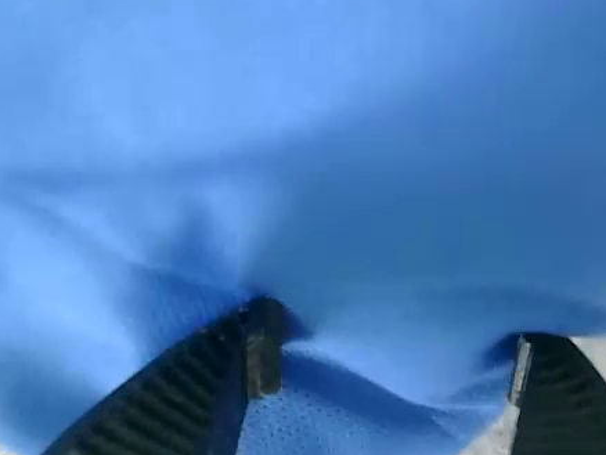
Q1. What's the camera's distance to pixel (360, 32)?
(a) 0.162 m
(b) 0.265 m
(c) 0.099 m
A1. c

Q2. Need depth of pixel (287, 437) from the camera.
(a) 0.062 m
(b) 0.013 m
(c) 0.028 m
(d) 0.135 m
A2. d

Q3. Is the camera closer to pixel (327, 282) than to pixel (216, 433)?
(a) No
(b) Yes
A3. a

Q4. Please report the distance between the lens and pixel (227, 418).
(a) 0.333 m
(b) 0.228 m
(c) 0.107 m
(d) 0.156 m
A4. c

